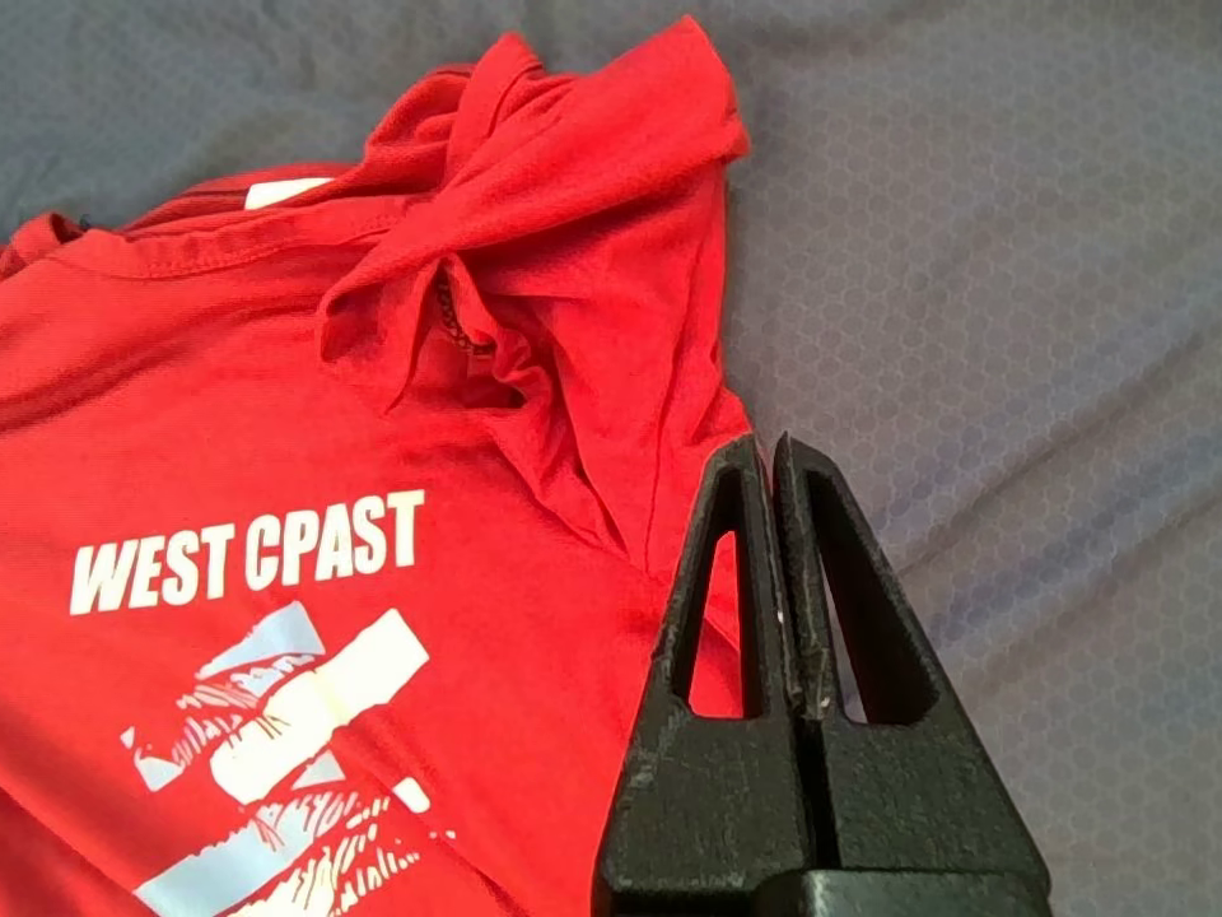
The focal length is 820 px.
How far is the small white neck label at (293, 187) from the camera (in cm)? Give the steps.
Physical size ≈ 3.1 cm
Endpoints: (246, 198), (330, 180)
Size in the image = √((330 − 246)² + (198 − 180)²) = 86 px
Distance from the camera = focal length × physical size / size in the image = 820 × 3.1 / 86 = 29.6 cm
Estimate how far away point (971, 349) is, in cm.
25.5
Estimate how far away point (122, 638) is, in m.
0.291
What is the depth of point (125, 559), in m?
0.295
